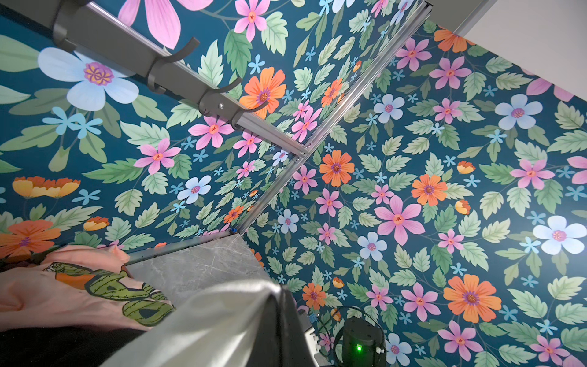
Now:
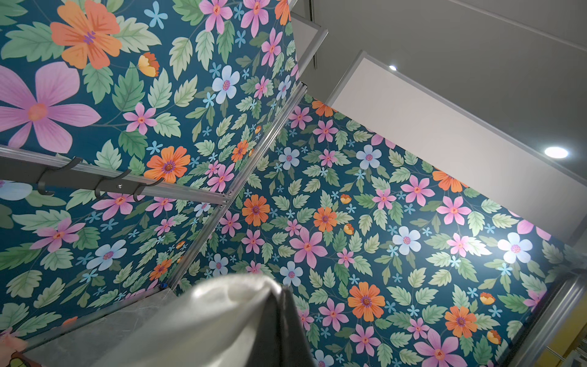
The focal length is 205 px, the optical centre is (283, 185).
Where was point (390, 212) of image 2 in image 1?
[538, 193]
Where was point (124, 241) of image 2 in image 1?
[209, 178]
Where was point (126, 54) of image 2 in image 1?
out of view
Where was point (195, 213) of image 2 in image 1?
[273, 161]
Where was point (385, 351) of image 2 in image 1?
[488, 361]
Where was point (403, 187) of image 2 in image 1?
[571, 161]
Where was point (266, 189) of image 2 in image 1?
[352, 145]
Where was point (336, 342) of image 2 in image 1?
[418, 332]
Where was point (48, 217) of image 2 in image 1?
[151, 134]
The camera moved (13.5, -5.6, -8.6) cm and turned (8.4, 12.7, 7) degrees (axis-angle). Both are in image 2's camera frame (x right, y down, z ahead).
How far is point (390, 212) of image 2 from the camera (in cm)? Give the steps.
Same point in image 1: (538, 193)
Lens distortion: small
Corrected for the turn = (538, 193) rotated by (-8.4, -12.7, -7) degrees = (448, 196)
Parallax in x = 448 − 390 = 58 px
Pixels from centre = 448 − 283 = 165 px
Depth = (focal length × move right − pixels from centre × move ahead) ÷ parallax = (205 × 13.5 − 165 × (-8.6)) ÷ 58 = (2767.5 − (-1419)) ÷ 58 = 4186.5 ÷ 58 = 72.2 cm
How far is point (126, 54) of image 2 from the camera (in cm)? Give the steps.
Same point in image 1: out of view, so can't triangulate
Estimated depth ≈ 31.6 cm
